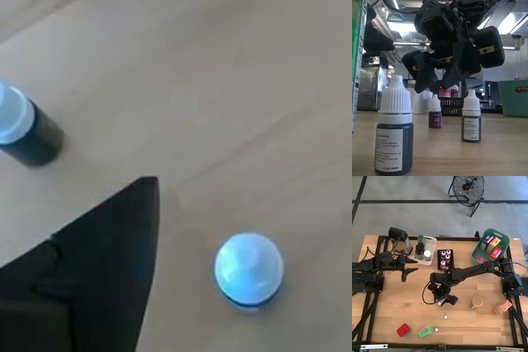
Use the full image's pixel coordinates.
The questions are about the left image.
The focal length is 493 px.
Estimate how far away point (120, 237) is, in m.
0.08
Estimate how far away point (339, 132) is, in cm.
17.2
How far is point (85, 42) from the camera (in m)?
0.20
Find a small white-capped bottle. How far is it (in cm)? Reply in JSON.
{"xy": [248, 271], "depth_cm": 14.1}
